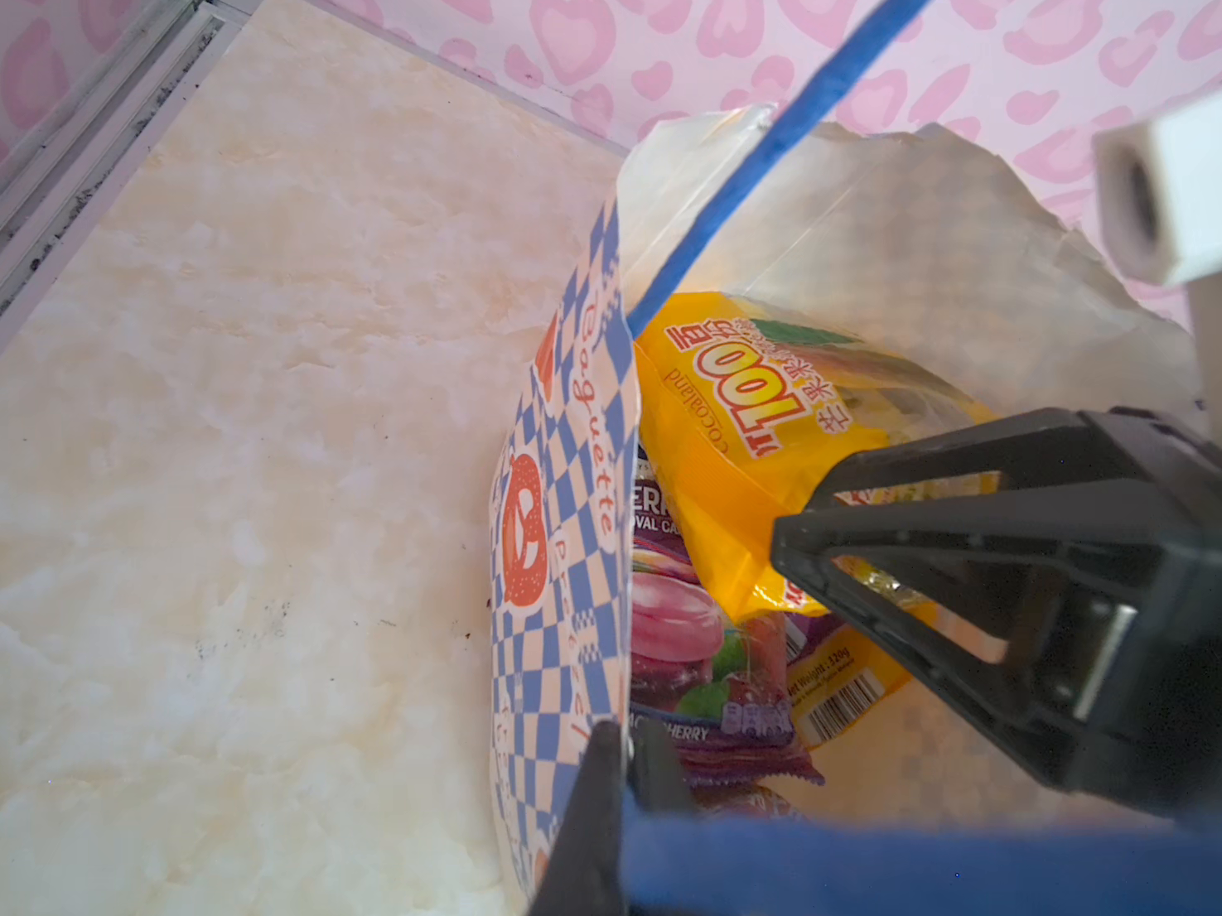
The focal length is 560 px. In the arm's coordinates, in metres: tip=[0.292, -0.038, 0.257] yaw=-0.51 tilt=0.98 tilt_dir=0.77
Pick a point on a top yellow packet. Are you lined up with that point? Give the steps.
Top yellow packet: at (769, 394)
Going straight down, the gripper lands at: (537, 745)
Offset right in the image ≈ 0.080 m
Offset up in the image ≈ 0.108 m
Image right, in the arm's axes = (cos(yaw), sin(yaw)) = (cos(-0.51), sin(-0.51)) = (0.873, -0.488)
Image up, in the arm's axes = (-sin(yaw), cos(yaw)) = (0.488, 0.873)
Move = offset right × image right + offset up × image up = 0.080 × (0.873, -0.488) + 0.108 × (0.488, 0.873) = (0.123, 0.055) m
New position = tip + move = (0.292, -0.038) + (0.123, 0.055) = (0.415, 0.017) m
Length of the move = √(0.123² + 0.055²) = 0.135 m
Lined up (within 0.02 m)? 0.135 ≥ 0.02, so no
